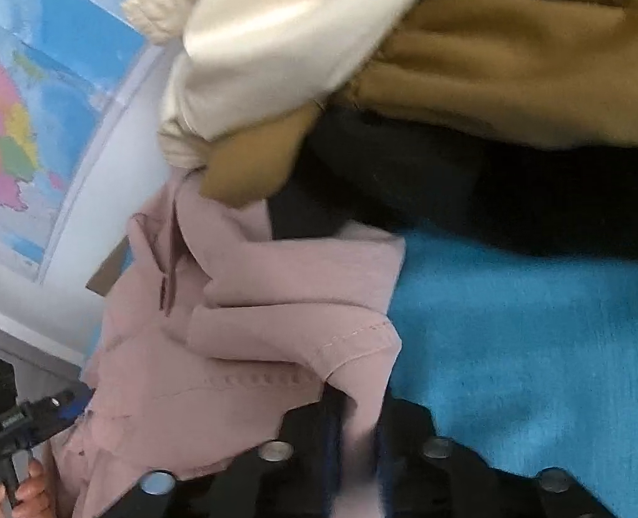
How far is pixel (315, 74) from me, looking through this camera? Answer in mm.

106 mm

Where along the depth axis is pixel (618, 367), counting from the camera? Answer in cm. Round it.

9 cm

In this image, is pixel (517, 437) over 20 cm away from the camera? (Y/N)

N

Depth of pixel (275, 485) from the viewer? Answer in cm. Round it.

7 cm

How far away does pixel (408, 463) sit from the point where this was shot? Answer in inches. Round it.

3 in

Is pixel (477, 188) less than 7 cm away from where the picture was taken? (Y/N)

N

